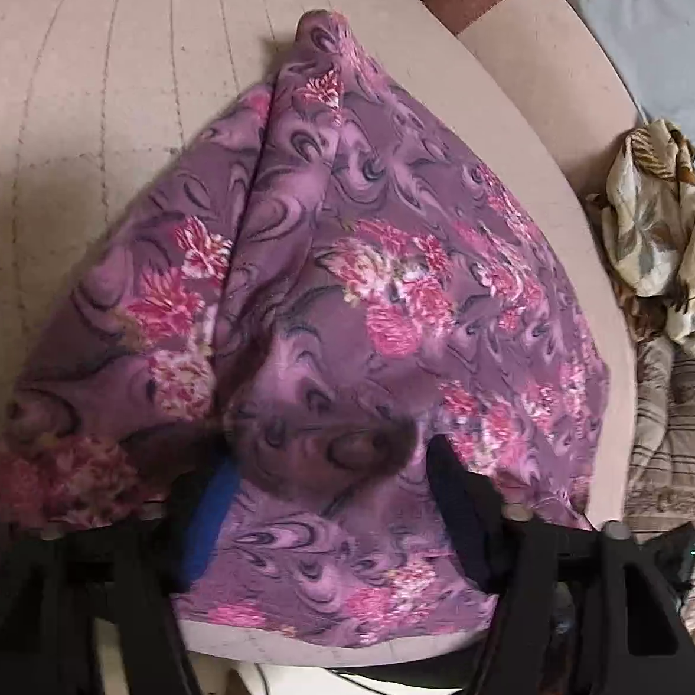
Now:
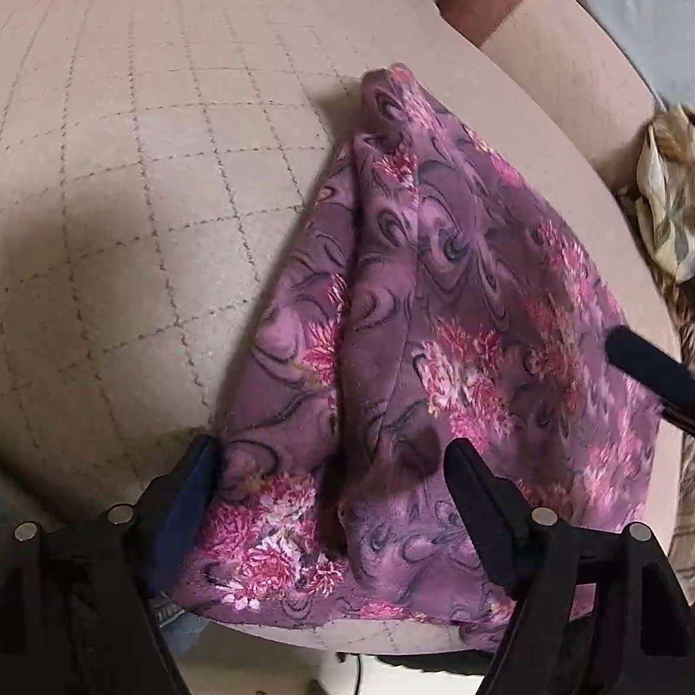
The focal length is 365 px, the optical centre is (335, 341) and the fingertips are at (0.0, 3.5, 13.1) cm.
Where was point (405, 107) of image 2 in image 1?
[339, 43]
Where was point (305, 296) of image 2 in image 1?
[146, 236]
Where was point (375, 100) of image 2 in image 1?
[310, 34]
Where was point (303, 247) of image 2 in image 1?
[161, 185]
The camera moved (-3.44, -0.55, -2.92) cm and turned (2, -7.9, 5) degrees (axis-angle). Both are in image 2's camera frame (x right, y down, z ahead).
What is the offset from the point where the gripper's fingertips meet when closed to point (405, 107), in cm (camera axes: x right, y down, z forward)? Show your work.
Same point in image 1: (339, 43)
Lens distortion: too large to triangulate
Depth ≈ 14.5 cm
Right of the camera ≈ 3.4 cm
Down from the camera ≈ -11.1 cm
Offset = (right, down, depth) - fingertips = (3.4, -11.1, 14.5) - (0.0, 3.5, 13.1) = (3.4, -14.6, 1.4) cm
Is that point where the fingertips would close? no
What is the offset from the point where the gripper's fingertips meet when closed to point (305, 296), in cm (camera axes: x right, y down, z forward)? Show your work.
Same point in image 1: (146, 236)
Lens distortion: too large to triangulate
Depth ≈ 12.3 cm
Right of the camera = (x - centre x) · depth / focal length = (305 - 335) · 12.3 / 365 = -1.0 cm
Down from the camera = (y - centre y) · depth / focal length = (296 - 341) · 12.3 / 365 = -1.5 cm
Offset = (right, down, depth) - fingertips = (-1.0, -1.5, 12.3) - (0.0, 3.5, 13.1) = (-1.0, -5.0, -0.8) cm
Is that point where the fingertips would close? no
